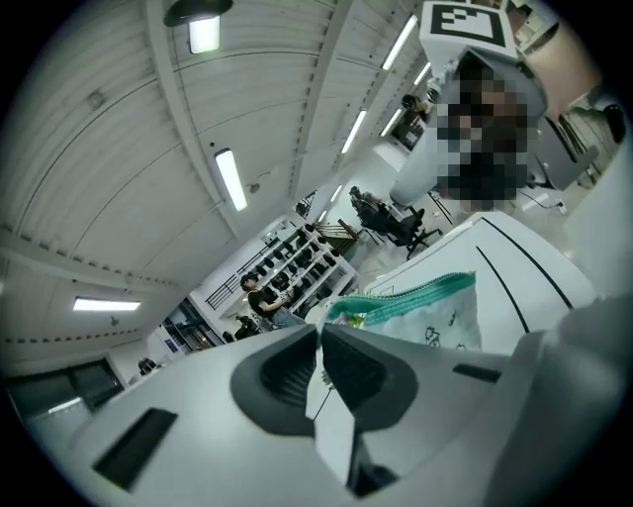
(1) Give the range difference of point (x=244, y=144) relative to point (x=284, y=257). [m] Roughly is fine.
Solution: -1.4 metres.
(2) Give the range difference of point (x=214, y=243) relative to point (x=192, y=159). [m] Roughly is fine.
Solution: 1.6 metres.
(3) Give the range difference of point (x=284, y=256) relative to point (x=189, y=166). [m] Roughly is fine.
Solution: 1.8 metres.
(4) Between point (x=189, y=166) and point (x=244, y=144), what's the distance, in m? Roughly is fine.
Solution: 0.8 metres.
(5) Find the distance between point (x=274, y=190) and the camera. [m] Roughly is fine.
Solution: 3.1 metres.
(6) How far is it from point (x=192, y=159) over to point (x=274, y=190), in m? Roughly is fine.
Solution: 2.1 metres.
